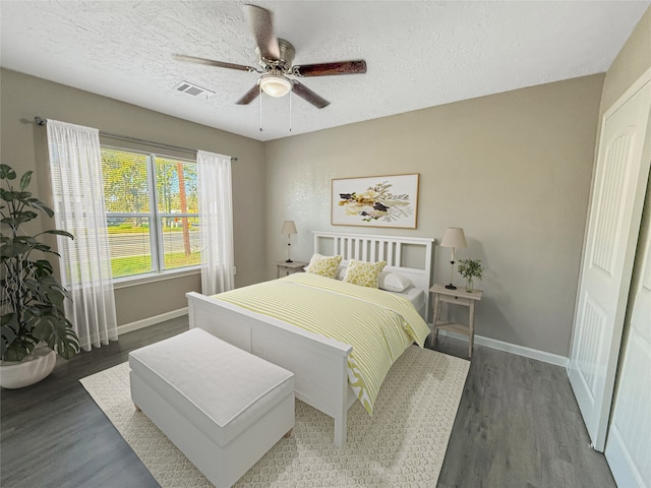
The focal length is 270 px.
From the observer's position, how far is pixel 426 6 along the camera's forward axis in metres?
1.57

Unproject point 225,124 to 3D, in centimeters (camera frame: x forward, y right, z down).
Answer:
(372, -140, -167)

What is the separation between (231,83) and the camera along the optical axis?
8.28 ft

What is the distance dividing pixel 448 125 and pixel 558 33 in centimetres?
122

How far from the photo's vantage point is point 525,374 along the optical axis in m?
2.44

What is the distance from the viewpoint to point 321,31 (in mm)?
1788

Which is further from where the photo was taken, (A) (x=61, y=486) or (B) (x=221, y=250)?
(B) (x=221, y=250)

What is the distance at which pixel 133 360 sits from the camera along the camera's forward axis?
5.96 ft

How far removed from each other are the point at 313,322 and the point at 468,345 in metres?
2.06

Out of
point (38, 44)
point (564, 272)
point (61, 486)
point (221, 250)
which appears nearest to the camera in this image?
point (61, 486)

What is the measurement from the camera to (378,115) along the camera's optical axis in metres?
3.35

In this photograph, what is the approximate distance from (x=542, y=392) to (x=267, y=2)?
3451 millimetres

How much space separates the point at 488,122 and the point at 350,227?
78.5 inches

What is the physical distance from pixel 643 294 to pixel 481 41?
1.84 m

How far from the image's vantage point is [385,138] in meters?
3.43

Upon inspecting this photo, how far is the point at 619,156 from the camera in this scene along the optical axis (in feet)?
5.76

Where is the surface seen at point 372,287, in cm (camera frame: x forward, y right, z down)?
(301, 53, 49)

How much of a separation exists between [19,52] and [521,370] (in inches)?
197

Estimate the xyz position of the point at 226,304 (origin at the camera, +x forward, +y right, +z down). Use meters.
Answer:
(2.24, -0.84, 0.51)

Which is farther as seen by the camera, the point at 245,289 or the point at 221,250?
the point at 221,250

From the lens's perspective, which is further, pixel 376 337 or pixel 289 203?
pixel 289 203

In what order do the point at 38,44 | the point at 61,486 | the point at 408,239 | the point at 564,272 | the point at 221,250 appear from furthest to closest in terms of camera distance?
the point at 221,250
the point at 408,239
the point at 564,272
the point at 38,44
the point at 61,486

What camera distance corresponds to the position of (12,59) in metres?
2.16
